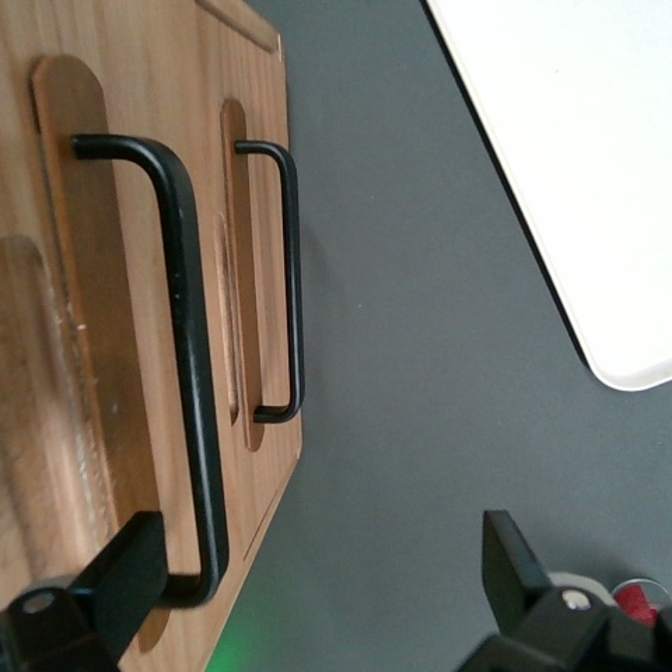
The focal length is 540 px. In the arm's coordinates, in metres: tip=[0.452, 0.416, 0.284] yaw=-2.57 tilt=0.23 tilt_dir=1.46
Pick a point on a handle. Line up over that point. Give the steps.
Handle: pixel (186, 588)
Going straight down, the gripper lands at: (393, 291)
Error right in the image ≈ -0.056 m
Error up in the image ≈ -0.050 m
Image right, in the arm's axes = (cos(yaw), sin(yaw)) = (cos(-2.57), sin(-2.57)) = (-0.841, -0.541)
Image up, in the arm's axes = (-sin(yaw), cos(yaw)) = (0.541, -0.841)
Move = error right · image right + error up · image up = -0.056 · (-0.841, -0.541) + (-0.050) · (0.541, -0.841) = (0.020, 0.072) m
Target = tip + move = (0.452, 0.416) + (0.020, 0.072) = (0.472, 0.488) m
Length of the move = √(0.020² + 0.072²) = 0.075 m
Lined up before the move (within 0.02 m)? 0.075 ≥ 0.02, so no
